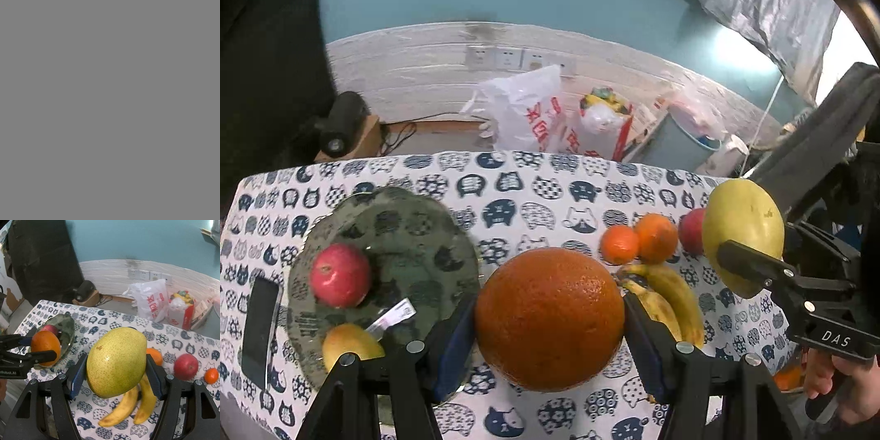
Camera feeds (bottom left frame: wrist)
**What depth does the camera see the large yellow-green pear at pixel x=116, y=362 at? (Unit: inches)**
3.1

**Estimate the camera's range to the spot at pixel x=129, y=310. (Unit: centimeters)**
90.0

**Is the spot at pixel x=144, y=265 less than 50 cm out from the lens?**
no

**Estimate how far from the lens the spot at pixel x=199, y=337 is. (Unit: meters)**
0.238

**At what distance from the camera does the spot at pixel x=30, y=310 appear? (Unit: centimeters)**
142.1

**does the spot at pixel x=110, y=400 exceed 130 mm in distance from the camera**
yes

